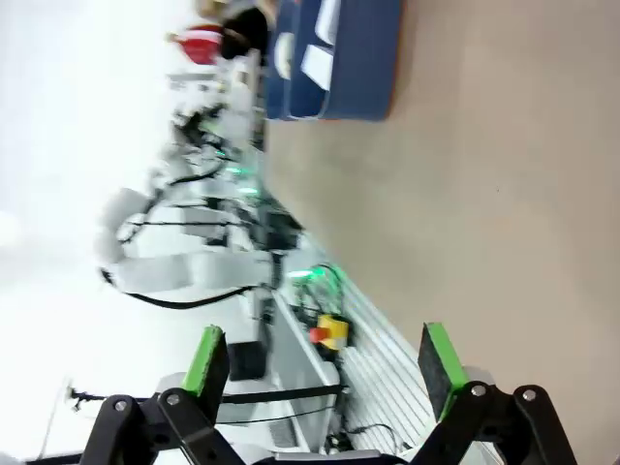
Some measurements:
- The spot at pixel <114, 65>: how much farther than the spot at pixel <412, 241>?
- 335.0 centimeters.
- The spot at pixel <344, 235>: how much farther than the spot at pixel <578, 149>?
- 39.7 centimeters.
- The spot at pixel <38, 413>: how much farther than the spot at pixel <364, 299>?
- 121.4 centimeters.
